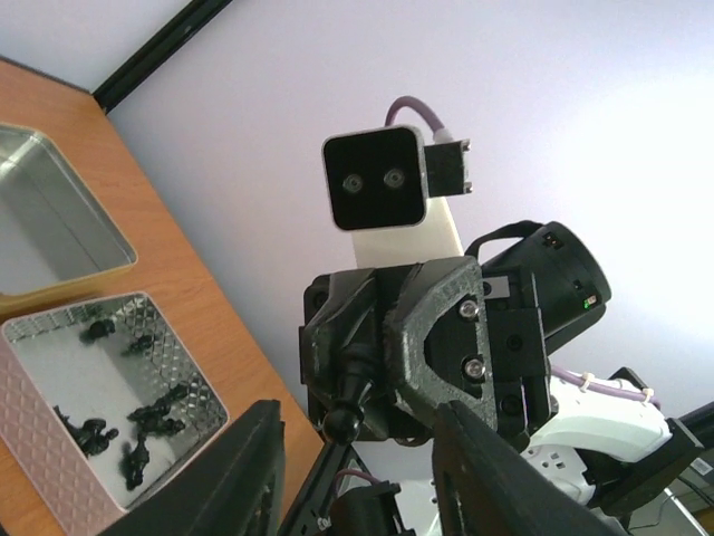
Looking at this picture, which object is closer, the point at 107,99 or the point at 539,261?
the point at 539,261

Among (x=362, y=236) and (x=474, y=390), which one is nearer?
(x=474, y=390)

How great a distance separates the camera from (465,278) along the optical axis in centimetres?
14.9

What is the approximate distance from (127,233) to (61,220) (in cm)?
10.6

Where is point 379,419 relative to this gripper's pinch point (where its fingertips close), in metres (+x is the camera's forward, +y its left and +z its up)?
(0.063, -0.008, -0.019)

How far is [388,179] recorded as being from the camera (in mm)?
186

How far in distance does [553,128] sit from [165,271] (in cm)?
62.3

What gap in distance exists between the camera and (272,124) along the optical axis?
75.8 cm

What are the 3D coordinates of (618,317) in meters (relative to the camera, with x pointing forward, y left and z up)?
(0.681, -0.417, -0.076)

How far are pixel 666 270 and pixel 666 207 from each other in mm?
97

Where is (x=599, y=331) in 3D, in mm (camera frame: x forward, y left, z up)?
(685, -389, -98)

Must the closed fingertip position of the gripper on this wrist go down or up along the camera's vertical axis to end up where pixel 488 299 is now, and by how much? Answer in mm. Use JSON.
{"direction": "up", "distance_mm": 22}

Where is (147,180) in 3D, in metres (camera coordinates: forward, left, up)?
(0.724, 0.343, 0.148)

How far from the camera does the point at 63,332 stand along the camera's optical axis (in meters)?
0.411

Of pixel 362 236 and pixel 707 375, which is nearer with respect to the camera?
pixel 362 236

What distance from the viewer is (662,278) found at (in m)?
0.664

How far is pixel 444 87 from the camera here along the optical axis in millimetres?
703

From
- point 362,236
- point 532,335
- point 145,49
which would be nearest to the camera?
point 532,335

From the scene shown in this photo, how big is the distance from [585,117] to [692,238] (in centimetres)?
24.2

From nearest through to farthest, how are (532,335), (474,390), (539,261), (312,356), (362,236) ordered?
(312,356)
(474,390)
(532,335)
(362,236)
(539,261)

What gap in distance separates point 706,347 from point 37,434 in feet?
2.772

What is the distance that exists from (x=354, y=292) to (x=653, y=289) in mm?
700

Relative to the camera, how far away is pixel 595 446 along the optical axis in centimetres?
36.4

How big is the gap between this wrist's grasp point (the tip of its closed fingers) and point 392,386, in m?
0.014

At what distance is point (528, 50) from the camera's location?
2.212ft

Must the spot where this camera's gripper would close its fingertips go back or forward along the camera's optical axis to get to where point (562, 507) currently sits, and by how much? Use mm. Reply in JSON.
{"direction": "back", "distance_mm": 40}

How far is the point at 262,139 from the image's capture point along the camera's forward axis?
0.762m
